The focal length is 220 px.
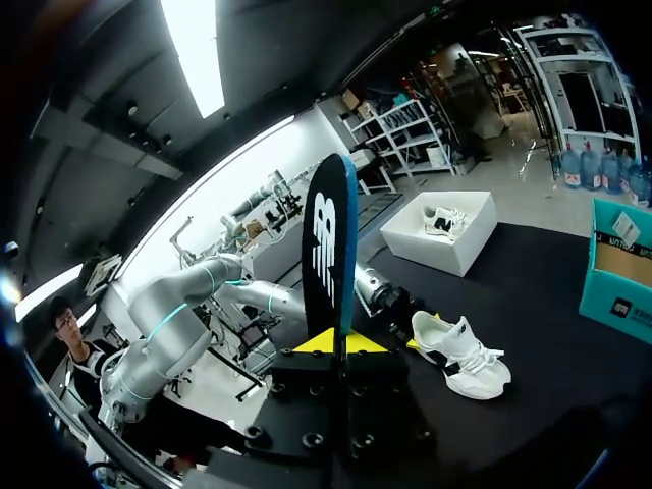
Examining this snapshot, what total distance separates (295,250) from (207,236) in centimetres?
344.1

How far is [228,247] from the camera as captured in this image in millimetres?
1524

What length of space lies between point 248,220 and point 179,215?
169.4 cm

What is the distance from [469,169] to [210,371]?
521.6 cm

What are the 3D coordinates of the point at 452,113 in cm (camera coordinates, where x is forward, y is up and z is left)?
(274.2, 234.7, -190.7)

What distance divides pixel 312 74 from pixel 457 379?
5629 millimetres

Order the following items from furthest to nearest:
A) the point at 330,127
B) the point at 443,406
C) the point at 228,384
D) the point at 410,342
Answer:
the point at 330,127 > the point at 228,384 > the point at 410,342 > the point at 443,406

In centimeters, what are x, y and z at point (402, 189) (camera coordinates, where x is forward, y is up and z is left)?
(381.7, 114.7, -116.2)

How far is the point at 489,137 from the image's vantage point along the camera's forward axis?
11.436 feet

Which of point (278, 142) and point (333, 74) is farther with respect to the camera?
point (278, 142)

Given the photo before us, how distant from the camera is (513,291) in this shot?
0.443 m

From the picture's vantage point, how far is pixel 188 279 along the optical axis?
400mm

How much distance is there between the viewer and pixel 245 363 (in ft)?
5.557

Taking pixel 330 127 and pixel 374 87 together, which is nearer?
pixel 374 87

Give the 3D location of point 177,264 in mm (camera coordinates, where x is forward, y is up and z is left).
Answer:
(3843, -312, 3738)

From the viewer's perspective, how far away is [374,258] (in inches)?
39.65

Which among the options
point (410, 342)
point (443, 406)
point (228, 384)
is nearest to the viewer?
point (443, 406)

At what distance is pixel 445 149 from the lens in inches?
115.01

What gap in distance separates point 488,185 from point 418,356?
2.719 m

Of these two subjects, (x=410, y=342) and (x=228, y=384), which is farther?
(x=228, y=384)

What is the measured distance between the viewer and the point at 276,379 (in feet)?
0.236

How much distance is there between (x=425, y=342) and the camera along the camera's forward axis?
444mm

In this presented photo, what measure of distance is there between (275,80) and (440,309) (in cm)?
496.9
